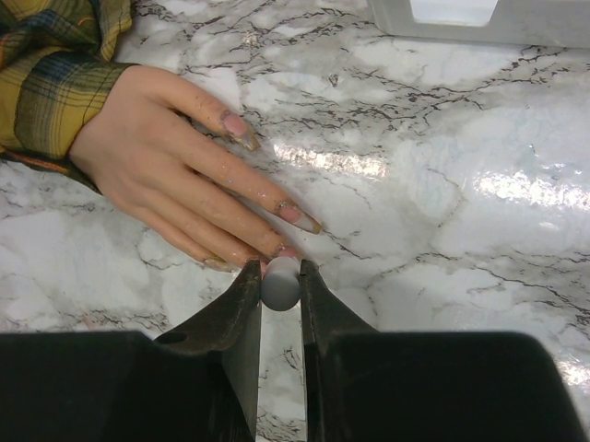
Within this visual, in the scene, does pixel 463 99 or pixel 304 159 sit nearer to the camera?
pixel 463 99

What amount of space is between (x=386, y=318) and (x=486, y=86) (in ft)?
0.390

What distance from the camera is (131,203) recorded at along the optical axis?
210mm

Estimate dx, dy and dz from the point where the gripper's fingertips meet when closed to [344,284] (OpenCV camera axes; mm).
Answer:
(30, 13, 39)

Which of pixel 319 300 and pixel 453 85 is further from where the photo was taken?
pixel 453 85

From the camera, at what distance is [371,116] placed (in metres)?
0.182

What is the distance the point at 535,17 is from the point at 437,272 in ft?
0.362

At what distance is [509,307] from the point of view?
162mm

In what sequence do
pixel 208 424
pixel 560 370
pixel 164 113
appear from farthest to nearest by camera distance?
pixel 164 113 > pixel 560 370 > pixel 208 424

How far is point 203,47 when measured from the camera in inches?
8.47

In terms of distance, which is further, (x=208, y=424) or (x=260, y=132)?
(x=260, y=132)

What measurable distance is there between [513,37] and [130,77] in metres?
0.190

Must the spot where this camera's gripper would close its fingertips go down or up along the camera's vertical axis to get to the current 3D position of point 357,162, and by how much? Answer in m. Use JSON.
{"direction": "up", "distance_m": 0.050}

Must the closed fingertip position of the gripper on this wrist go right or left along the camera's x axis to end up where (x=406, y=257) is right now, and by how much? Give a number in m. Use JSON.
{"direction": "right", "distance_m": 0.059}

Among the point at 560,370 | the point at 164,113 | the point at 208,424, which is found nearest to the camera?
the point at 208,424

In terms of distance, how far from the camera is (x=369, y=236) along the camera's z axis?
0.183m

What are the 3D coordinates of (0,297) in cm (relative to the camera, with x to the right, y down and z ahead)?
(-23.8, 6.0, 28.6)

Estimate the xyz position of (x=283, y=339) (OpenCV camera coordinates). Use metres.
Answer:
(-0.008, 0.065, 0.201)

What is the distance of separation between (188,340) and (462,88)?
6.33 inches

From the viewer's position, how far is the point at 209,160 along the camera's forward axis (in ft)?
0.606

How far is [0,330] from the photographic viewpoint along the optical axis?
287 mm

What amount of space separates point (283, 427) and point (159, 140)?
17.2 cm

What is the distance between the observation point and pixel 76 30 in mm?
214

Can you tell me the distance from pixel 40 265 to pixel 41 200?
4.9 centimetres

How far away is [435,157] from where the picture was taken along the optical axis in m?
0.171

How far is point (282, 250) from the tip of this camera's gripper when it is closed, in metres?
0.040

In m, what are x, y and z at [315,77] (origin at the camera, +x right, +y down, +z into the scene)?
(0.010, -0.077, 0.191)
